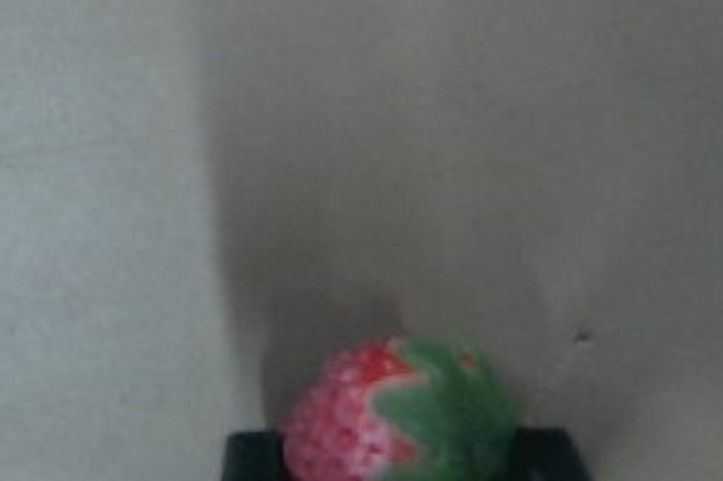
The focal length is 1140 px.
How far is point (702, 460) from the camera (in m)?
0.17
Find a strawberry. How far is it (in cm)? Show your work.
Position in the image: (396, 438)
Edge pixels: (286, 467), (505, 472)
Size in the image = sqrt((505 - 286)^2 + (472 - 467)^2) = 219 px
Actual size: about 2.8 cm
Distance = focal length * actual size / size in the image = 1140 * 2.8 / 219 = 14.6 cm
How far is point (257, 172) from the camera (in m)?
0.15
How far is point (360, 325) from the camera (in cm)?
16.0
